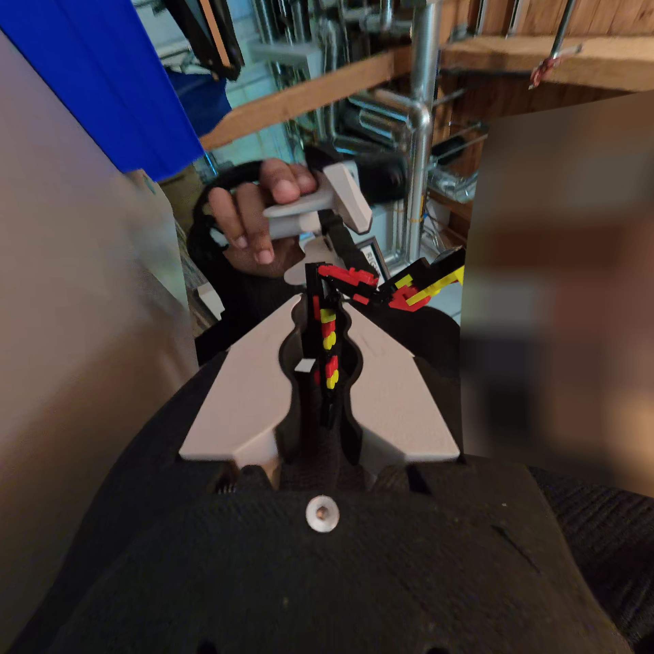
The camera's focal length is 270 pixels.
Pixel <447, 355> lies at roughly 318 mm from the camera.
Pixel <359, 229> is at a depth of 139 mm.
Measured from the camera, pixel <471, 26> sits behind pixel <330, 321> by 2326 mm.
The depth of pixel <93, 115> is 280 mm.
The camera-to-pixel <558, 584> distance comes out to 45 mm.
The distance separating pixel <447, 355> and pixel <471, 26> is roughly 3680 mm.
